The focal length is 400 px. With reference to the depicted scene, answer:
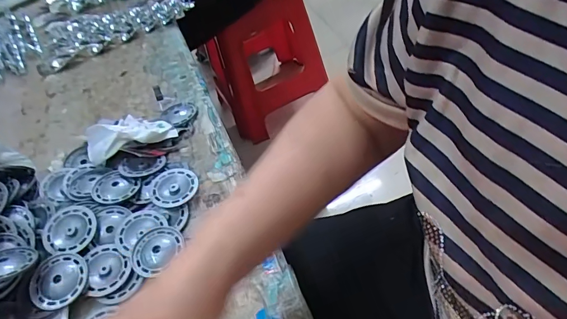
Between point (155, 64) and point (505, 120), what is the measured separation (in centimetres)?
60.7

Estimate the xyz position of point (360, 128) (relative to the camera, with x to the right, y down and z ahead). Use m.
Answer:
(0.065, -0.026, 0.339)

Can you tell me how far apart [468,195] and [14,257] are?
0.433 metres

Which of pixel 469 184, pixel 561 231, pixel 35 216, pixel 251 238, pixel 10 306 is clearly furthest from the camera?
pixel 35 216

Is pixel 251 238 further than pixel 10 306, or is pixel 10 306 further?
pixel 10 306

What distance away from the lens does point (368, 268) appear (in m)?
0.405

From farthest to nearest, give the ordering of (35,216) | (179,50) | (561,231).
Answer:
(179,50), (35,216), (561,231)

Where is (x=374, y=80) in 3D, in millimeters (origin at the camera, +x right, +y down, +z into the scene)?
(67, -59, 298)

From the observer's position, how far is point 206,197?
0.481 m

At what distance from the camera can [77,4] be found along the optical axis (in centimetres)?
93.9

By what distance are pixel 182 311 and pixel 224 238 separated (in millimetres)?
54

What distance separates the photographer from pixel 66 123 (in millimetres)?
640

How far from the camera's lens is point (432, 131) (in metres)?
0.255

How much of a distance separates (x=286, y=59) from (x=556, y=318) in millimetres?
1609

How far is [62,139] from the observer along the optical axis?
61.2cm

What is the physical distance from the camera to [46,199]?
19.99 inches

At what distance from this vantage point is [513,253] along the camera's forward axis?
0.703 ft

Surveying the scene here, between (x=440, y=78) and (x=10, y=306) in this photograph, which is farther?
(x=10, y=306)

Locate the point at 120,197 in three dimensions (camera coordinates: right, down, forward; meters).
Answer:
(-0.195, 0.045, 0.481)

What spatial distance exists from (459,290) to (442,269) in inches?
0.60

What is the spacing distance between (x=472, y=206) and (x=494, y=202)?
1.2 cm

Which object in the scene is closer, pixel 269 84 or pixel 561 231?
pixel 561 231

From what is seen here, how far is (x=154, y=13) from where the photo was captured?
77.8 cm
